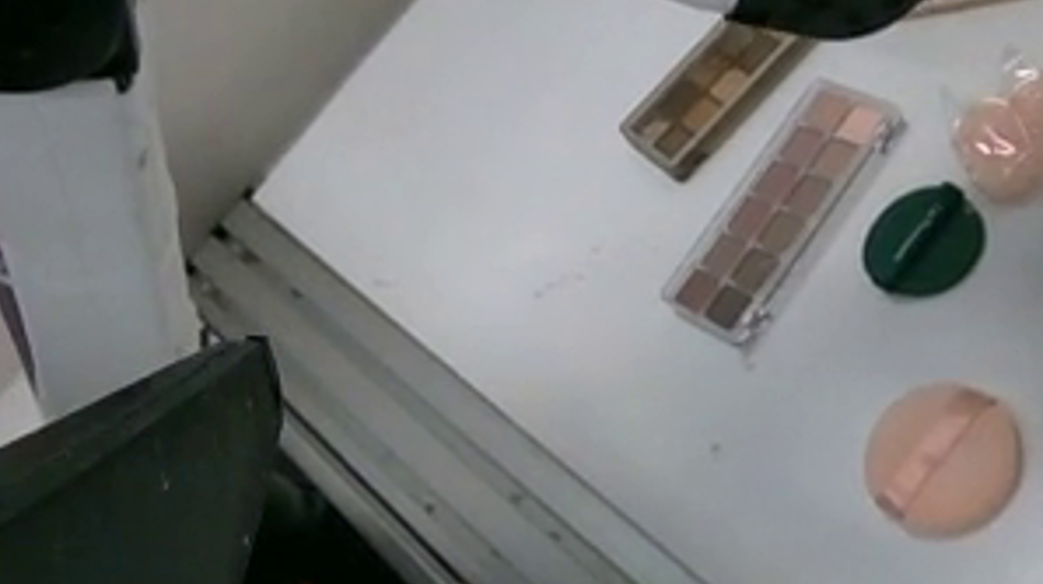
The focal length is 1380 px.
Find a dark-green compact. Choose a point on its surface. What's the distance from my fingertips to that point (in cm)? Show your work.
Where the fingertips would meet: pixel (659, 376), depth ≈ 14.9 cm
Dark-green compact: pixel (918, 239), depth ≈ 57.3 cm
Forward = object depth - fingertip depth = 57.3 - 14.9 = 42.4 cm
Right of the fingertips ≈ 9.1 cm
Down from the fingertips ≈ -0.3 cm
Total distance = √(forward² + right² + down²) = √(42.4² + 9.1² + (-0.3)²) = 43.4 cm
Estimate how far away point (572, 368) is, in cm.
64.2
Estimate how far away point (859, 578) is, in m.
0.52
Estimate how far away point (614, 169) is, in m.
0.70
